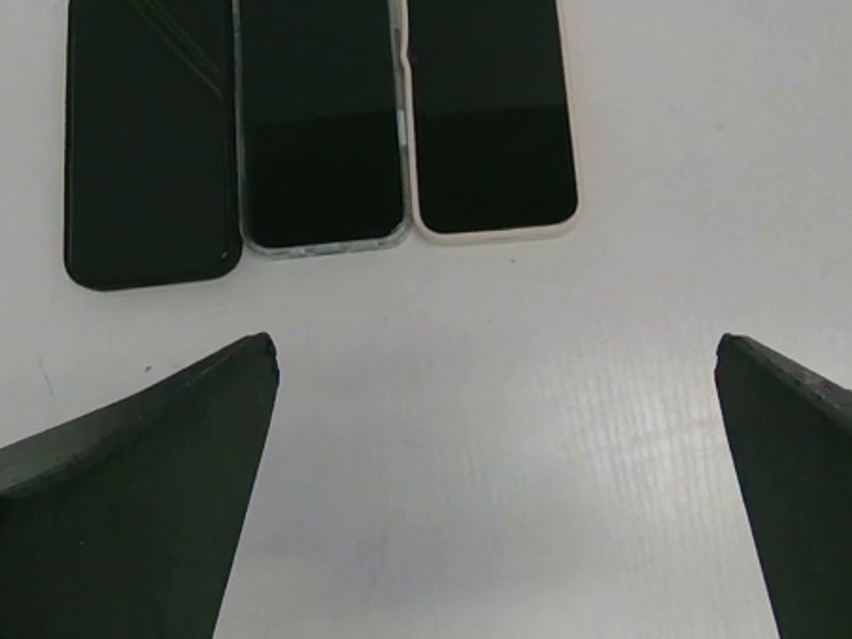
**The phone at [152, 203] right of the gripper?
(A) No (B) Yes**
A

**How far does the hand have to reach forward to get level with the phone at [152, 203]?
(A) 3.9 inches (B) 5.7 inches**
B

